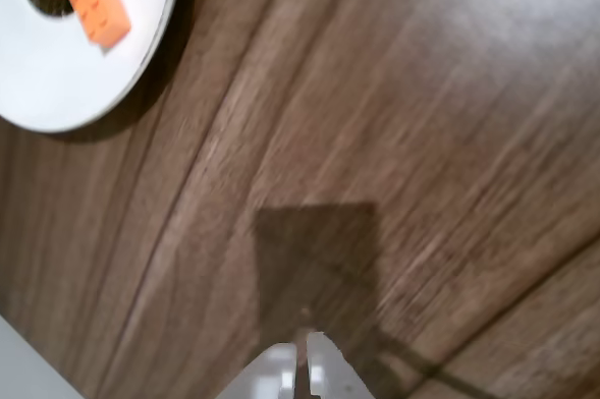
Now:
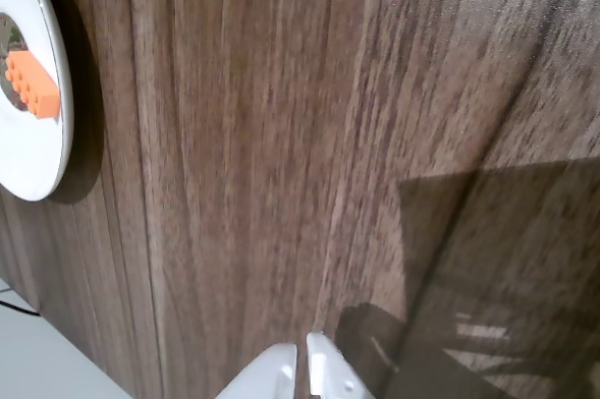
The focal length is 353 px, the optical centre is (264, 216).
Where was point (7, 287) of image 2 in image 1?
out of view
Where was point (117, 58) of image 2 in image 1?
[227, 25]
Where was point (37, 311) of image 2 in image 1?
out of view
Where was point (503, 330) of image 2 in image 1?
[527, 382]
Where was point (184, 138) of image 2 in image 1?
[278, 136]
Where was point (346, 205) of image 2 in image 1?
[436, 253]
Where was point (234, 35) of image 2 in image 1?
[391, 70]
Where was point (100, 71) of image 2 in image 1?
[194, 26]
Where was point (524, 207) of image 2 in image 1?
[584, 299]
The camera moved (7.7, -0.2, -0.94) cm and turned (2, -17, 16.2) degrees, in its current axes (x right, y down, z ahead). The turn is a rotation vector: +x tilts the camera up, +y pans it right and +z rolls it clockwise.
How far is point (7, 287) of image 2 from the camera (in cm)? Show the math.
Match in image 1: out of view, so can't triangulate
Depth: about 45.0 cm
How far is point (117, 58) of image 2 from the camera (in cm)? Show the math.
Match in image 1: (227, 25)
Lens distortion: small
Without the rotation = (227, 25) rotated by (-2, 17, -16.2) degrees = (282, 45)
Shift in x = 282 - 117 = 165 px
Pixels from centre = 282 - 264 = 18 px
Depth = (focal length * move right - pixels from centre * move ahead) / shift = (353 * 7.7 - 18 * (-0.94)) / 165 = (2718.1 - (-16.92)) / 165 = 2735.02 / 165 = 16.6 cm
